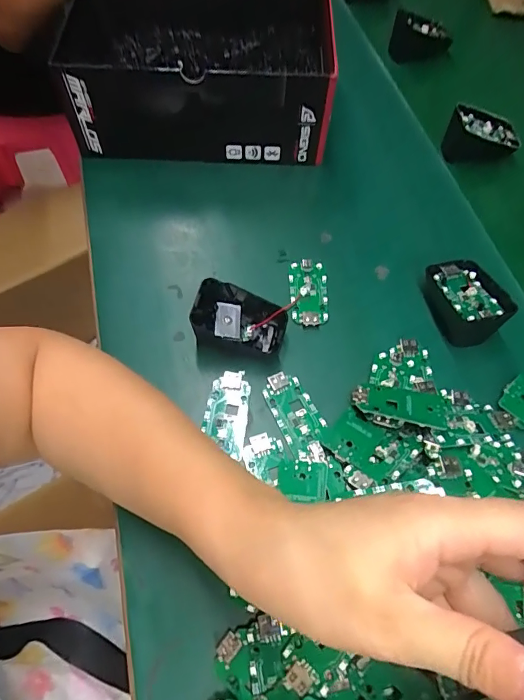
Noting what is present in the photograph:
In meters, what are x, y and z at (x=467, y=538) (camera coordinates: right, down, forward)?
(0.070, 0.064, 0.154)

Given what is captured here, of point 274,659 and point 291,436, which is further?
point 291,436

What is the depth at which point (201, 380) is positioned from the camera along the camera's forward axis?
343 mm

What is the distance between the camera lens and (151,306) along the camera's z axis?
37.6 centimetres

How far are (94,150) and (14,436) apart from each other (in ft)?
1.032

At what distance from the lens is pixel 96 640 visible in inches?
12.39

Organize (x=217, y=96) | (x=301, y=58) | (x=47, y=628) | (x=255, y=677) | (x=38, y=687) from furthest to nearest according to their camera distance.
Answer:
(x=301, y=58) > (x=217, y=96) > (x=47, y=628) > (x=38, y=687) > (x=255, y=677)

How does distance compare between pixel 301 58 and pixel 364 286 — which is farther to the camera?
pixel 301 58

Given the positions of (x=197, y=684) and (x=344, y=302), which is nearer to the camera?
(x=197, y=684)

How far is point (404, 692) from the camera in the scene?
0.754 feet

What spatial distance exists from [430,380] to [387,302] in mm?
76

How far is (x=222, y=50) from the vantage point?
0.515 meters

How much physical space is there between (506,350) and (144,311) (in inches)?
11.36

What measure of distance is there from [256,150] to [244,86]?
0.065 metres

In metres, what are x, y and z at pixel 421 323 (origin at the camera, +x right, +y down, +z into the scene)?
(0.128, -0.022, 0.365)

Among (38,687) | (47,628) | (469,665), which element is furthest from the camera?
(47,628)

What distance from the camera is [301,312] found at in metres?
0.364

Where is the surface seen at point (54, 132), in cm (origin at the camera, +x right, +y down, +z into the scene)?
(-42.1, -44.1, 90.7)

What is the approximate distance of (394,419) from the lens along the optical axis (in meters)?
0.310

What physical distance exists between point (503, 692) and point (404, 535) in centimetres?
4.9

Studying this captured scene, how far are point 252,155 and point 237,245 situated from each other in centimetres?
10.6

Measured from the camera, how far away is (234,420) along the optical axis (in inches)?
12.68

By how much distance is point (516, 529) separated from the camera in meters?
0.152
